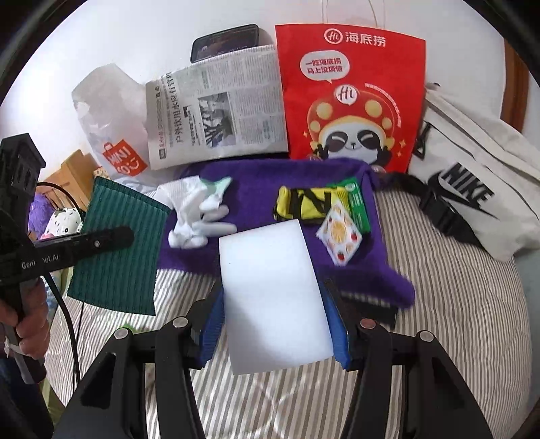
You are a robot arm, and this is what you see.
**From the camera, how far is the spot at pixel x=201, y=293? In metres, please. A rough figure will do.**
0.25 m

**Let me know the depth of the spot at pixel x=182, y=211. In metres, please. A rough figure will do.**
0.29 m

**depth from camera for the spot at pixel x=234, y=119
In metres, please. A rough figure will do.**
0.33 m

